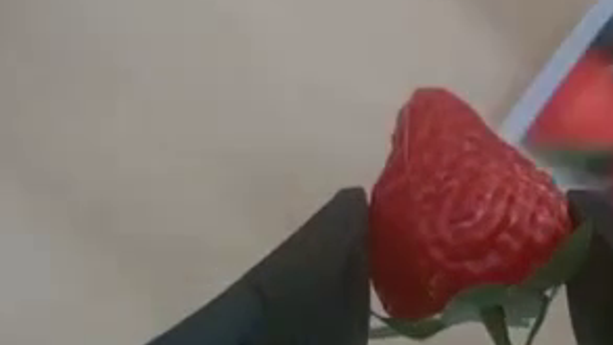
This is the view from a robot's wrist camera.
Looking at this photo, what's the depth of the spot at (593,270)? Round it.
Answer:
9cm.
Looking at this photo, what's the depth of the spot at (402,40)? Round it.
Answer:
32cm.
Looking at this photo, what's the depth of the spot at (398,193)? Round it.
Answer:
10cm.
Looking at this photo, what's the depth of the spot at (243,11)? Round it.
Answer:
33cm.
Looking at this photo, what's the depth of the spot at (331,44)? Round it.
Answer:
32cm.
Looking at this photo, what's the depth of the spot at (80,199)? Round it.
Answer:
33cm.
